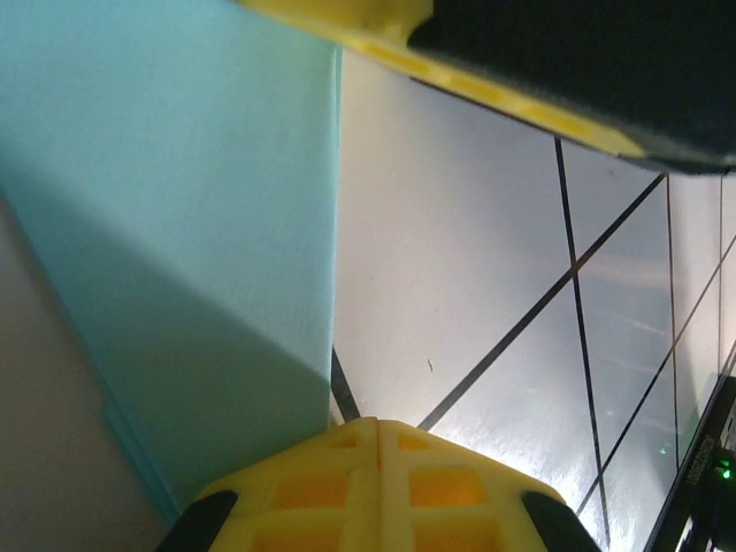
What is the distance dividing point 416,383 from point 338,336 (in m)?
0.03

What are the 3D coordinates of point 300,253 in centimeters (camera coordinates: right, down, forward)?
(-1.2, -0.4, 8.1)

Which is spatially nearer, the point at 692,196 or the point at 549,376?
the point at 549,376

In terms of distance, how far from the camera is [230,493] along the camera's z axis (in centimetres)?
6.4

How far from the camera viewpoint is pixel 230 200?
0.235ft

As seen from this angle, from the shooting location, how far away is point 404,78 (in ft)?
0.30

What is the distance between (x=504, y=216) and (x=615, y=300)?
0.09 meters

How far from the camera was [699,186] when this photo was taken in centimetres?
24.9

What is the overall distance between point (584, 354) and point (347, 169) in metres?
0.13

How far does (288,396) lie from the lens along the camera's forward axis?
82mm

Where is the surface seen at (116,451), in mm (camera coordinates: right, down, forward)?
(-36, 25, 64)

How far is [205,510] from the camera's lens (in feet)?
0.20

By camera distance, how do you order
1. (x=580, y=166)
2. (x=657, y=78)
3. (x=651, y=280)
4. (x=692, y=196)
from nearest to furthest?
(x=657, y=78), (x=580, y=166), (x=651, y=280), (x=692, y=196)

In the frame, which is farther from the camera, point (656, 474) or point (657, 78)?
point (656, 474)

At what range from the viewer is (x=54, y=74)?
0.179 feet

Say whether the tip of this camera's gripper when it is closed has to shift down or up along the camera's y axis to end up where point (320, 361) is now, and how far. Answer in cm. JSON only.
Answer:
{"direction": "up", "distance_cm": 1.8}

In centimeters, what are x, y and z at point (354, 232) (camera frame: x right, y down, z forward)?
(-0.2, -0.9, 8.9)

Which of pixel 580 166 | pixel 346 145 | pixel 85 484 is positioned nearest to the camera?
pixel 85 484

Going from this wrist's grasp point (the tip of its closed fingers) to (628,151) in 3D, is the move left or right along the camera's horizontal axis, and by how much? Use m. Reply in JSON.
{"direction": "right", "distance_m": 0.033}

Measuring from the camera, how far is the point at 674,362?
0.835 feet

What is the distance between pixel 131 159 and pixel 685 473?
0.37m

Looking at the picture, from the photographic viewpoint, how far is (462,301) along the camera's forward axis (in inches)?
4.51

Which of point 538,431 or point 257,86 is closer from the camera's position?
point 257,86

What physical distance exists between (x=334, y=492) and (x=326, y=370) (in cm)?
2.3

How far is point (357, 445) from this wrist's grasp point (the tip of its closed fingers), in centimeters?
1.6

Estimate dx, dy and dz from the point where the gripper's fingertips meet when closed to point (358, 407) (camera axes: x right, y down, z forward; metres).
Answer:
(-0.003, -0.007, 0.001)

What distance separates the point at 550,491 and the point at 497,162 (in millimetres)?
81
